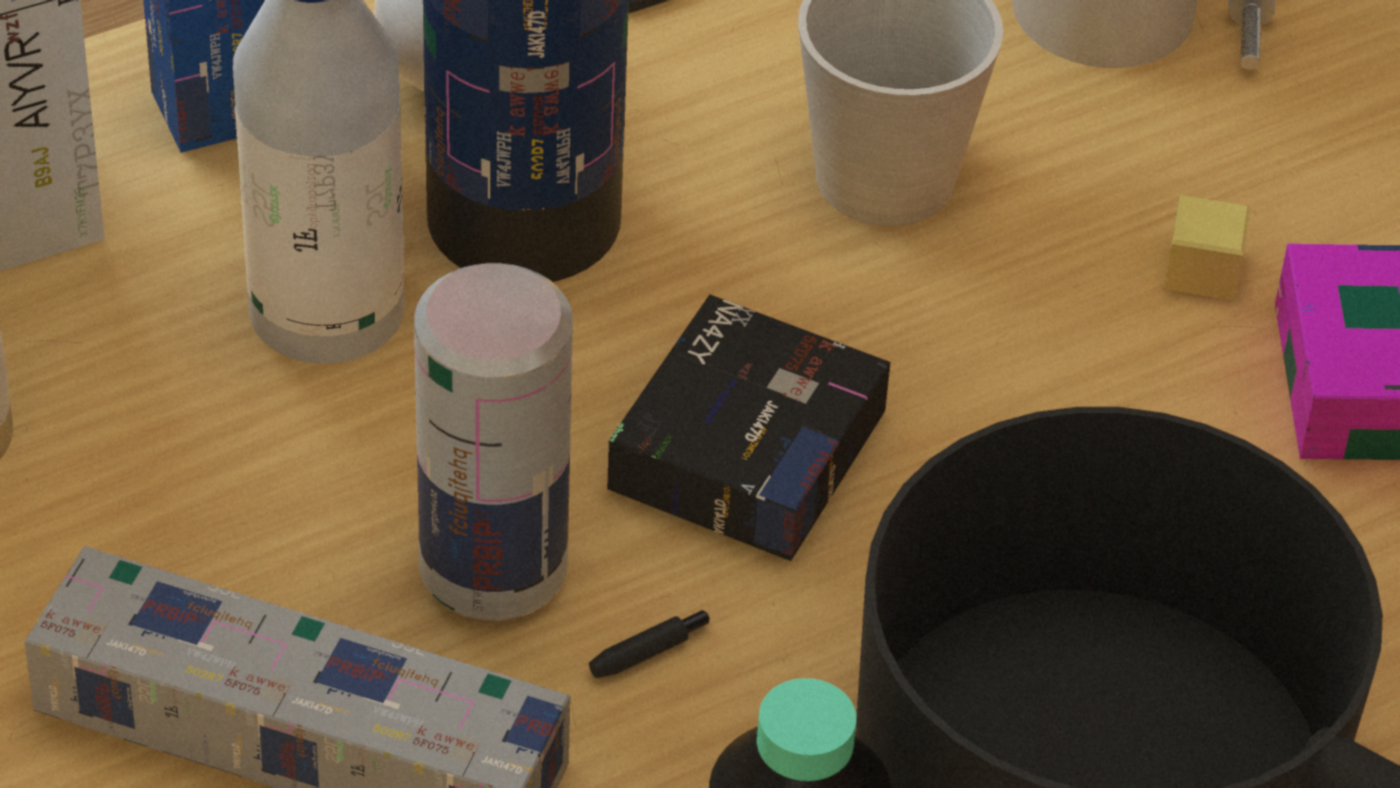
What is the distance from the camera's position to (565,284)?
1.512 metres

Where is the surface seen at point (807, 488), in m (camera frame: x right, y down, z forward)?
(0.038, 0.034, 1.408)

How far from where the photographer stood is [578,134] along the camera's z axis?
4.795 feet

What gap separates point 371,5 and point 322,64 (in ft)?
0.792

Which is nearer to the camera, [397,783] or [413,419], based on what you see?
[397,783]

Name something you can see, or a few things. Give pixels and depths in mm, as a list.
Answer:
- cup (890, 130): 1492 mm

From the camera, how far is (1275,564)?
1.360 metres

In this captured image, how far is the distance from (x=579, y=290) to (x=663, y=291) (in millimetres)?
32

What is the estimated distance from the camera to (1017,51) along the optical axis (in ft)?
5.294

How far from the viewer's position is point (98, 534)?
4.650ft

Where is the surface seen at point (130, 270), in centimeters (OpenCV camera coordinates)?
(-21.8, -4.7, 150.9)

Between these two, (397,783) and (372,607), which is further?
(372,607)

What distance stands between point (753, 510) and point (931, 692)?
9.4cm

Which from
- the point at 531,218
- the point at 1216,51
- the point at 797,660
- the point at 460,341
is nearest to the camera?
the point at 460,341

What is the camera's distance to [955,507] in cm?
135.6

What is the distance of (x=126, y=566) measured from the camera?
4.451 feet

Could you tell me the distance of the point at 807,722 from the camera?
1.212m

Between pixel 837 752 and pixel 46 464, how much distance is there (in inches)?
14.73
